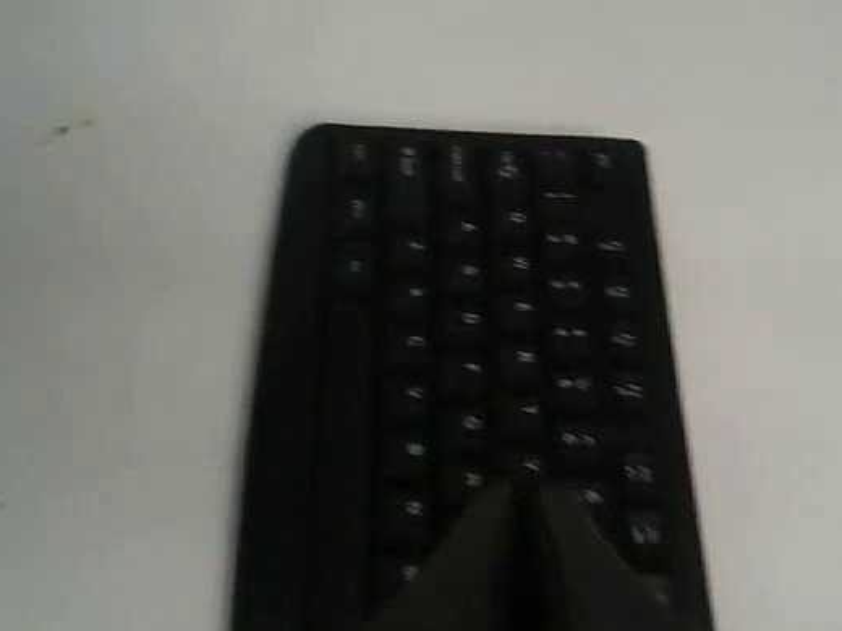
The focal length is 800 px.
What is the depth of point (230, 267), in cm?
29.4
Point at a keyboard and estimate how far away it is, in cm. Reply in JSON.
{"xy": [465, 327], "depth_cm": 27.6}
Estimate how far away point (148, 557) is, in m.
0.250
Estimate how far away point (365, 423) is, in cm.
25.9
